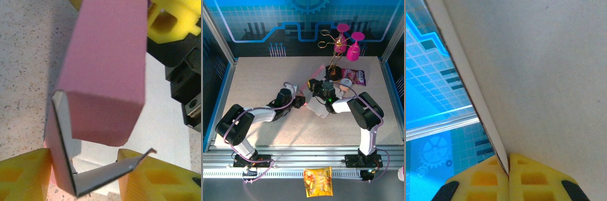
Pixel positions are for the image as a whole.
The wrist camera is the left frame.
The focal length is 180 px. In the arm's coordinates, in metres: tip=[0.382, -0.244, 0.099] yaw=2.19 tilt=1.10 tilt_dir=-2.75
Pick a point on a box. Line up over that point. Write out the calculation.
Box: pixel (104, 75)
Where the gripper would land: (83, 158)
Error right in the picture ≈ -0.013 m (measured parallel to the ground, though from here the point appears right of the landing spot)
Error up in the picture ≈ 0.016 m
Picture right, in the arm's axes = (cos(yaw), sin(yaw)) = (cos(2.19), sin(2.19)) = (-0.580, 0.814)
Picture up, in the arm's axes = (-sin(yaw), cos(yaw)) = (-0.814, -0.580)
Move = error right · picture right + error up · picture up = -0.013 · (-0.580, 0.814) + 0.016 · (-0.814, -0.580) = (-0.005, -0.020) m
Target = tip + move = (0.382, -0.244) + (-0.005, -0.020) = (0.377, -0.264) m
Distance to move = √((-0.005)² + (-0.020)²) = 0.021 m
Lined up before the move (within 0.02 m)? 0.021 ≥ 0.02, so no
